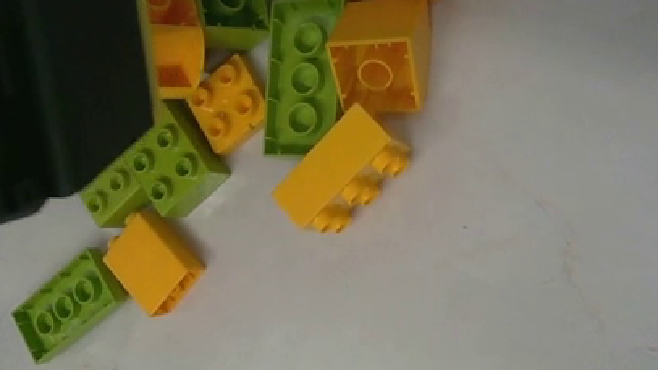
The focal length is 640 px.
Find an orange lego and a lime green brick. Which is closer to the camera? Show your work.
Orange lego: at (225, 104), depth ≈ 27.6 cm
Lime green brick: at (81, 294), depth ≈ 31.6 cm
Comparison: 27.6 < 31.6
Closer: orange lego
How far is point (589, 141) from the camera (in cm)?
22.4
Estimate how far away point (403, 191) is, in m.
0.253
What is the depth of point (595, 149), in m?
0.223
